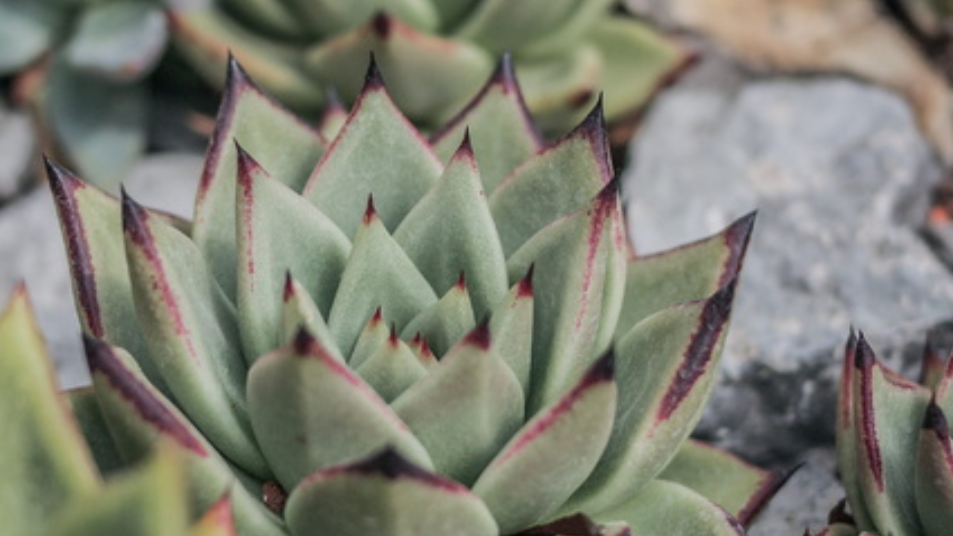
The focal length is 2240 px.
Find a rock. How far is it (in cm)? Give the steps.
Pixel: (801, 238)
Edge pixels: (756, 81), (828, 436)
Apparent span = √((828 - 756)² + (436 - 81)²) = 362 px
Physical span ≈ 6.9 cm
Distance = focal length × physical span / apparent span = 2240 × 6.9 / 362 = 42.7 cm
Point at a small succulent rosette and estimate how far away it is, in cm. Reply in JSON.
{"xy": [427, 382], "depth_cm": 29.9}
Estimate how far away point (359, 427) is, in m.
0.294
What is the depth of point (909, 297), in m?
0.408
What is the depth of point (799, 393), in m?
0.392
